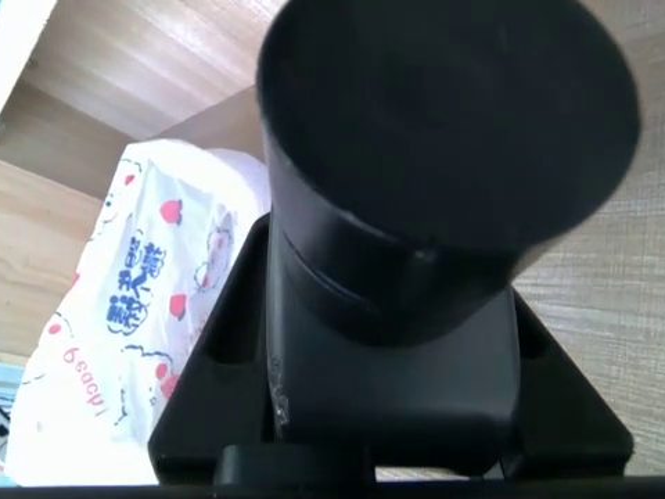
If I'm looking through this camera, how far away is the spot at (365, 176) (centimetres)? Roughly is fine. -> 4
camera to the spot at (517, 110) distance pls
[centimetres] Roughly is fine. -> 5
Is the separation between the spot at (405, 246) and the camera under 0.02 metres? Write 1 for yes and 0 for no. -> 0
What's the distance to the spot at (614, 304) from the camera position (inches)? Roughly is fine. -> 9
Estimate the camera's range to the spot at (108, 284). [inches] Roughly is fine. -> 18
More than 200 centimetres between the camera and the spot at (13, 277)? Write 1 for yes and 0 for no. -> 0
